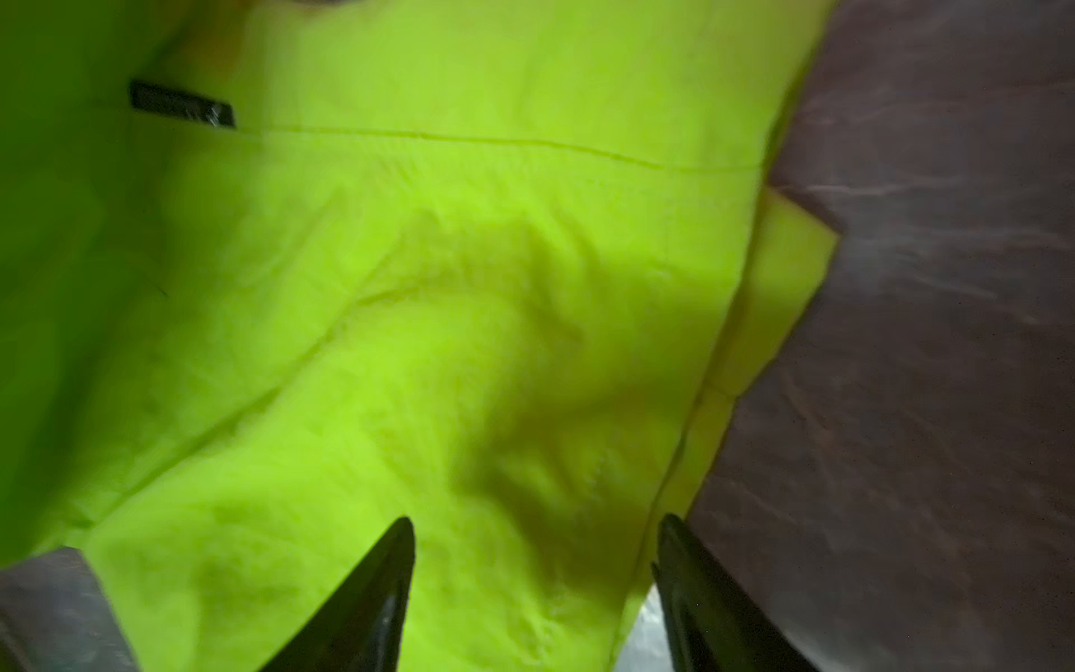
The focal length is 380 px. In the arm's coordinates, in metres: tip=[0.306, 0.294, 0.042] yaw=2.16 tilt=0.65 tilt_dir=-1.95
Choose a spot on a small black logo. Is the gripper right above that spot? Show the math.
Small black logo: at (183, 105)
Spot straight below the gripper: (554, 510)
Gap right in the picture ≈ -0.147 m
Gap up in the picture ≈ 0.138 m
Picture right, in the arm's axes = (cos(yaw), sin(yaw)) = (cos(2.16), sin(2.16)) = (-0.556, 0.831)
Picture up, in the arm's axes = (-sin(yaw), cos(yaw)) = (-0.831, -0.556)
Move = gap right · picture right + gap up · picture up = -0.147 · (-0.556, 0.831) + 0.138 · (-0.831, -0.556) = (-0.033, -0.199) m
Target = tip + move = (0.306, 0.294) + (-0.033, -0.199) = (0.273, 0.095) m
Distance to move = √((-0.033)² + (-0.199)²) = 0.202 m
Lined up (within 0.02 m)? 0.202 ≥ 0.02, so no
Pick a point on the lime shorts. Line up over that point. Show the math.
Lime shorts: at (407, 292)
Spot straight below the gripper: (554, 510)
Gap right in the picture ≈ -0.043 m
Gap up in the picture ≈ 0.061 m
Picture right, in the arm's axes = (cos(yaw), sin(yaw)) = (cos(2.16), sin(2.16)) = (-0.556, 0.831)
Picture up, in the arm's axes = (-sin(yaw), cos(yaw)) = (-0.831, -0.556)
Move = gap right · picture right + gap up · picture up = -0.043 · (-0.556, 0.831) + 0.061 · (-0.831, -0.556) = (-0.027, -0.070) m
Target = tip + move = (0.306, 0.294) + (-0.027, -0.070) = (0.279, 0.224) m
Distance to move = √((-0.027)² + (-0.070)²) = 0.075 m
Already lined up (within 0.02 m)? 0.075 ≥ 0.02, so no
